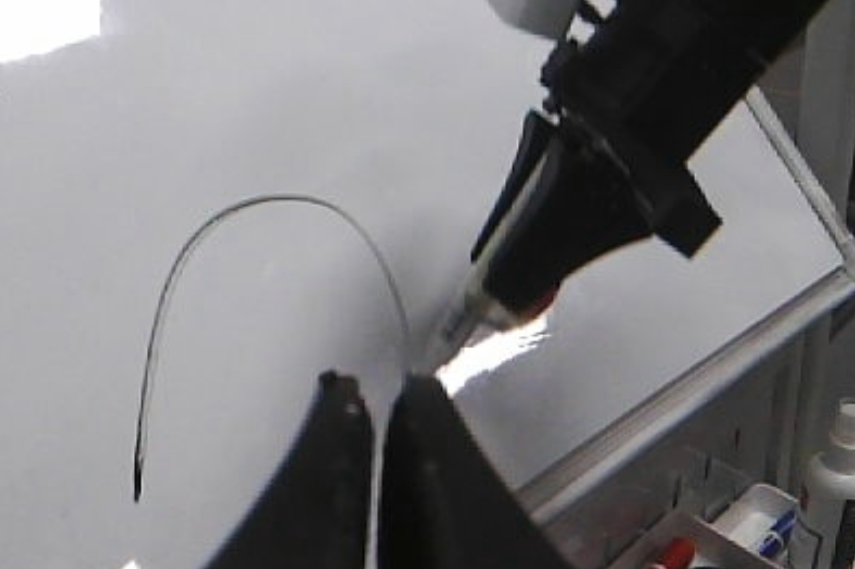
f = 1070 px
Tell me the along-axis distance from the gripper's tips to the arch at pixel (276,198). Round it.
35 centimetres
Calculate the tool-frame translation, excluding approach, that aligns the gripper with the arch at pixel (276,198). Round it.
4 centimetres to the left; 12 centimetres down
